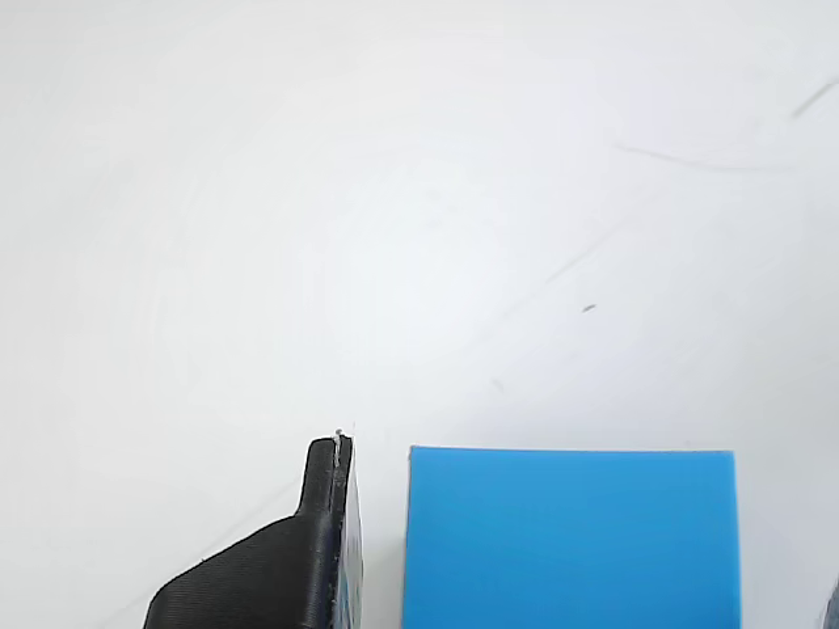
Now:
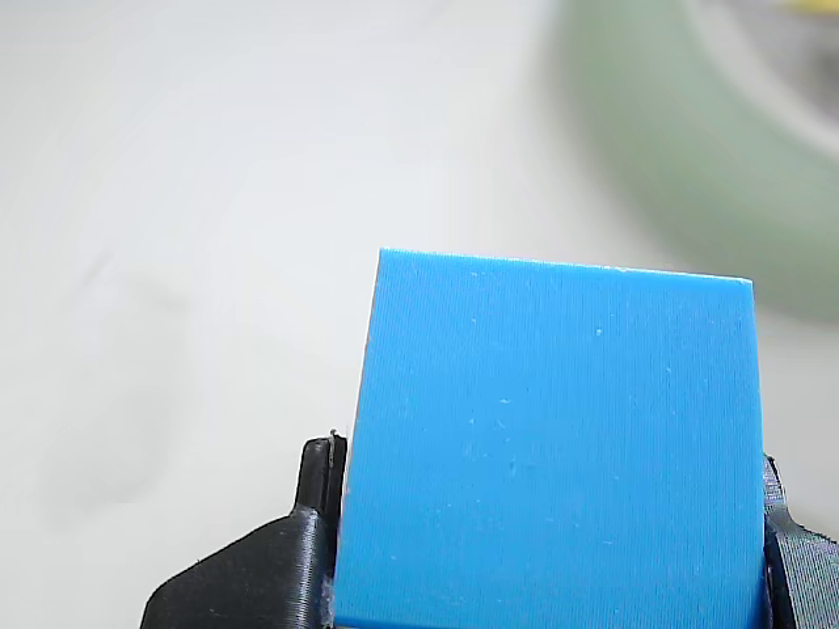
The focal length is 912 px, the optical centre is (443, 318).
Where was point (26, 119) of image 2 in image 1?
out of view
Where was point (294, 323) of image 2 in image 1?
out of view
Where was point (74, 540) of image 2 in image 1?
[769, 480]
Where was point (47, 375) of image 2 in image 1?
[755, 171]
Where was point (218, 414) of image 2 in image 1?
out of view
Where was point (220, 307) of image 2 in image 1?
out of view
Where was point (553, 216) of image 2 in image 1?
out of view
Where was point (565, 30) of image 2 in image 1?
out of view
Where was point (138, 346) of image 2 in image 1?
out of view
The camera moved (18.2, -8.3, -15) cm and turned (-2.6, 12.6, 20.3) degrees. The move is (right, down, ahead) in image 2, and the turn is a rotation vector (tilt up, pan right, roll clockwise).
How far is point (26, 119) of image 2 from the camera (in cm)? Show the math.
Same point in image 1: out of view, so can't triangulate
Estimated depth ≈ 41.5 cm
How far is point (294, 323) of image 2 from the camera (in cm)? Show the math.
Same point in image 1: out of view, so can't triangulate
Estimated depth ≈ 37.1 cm
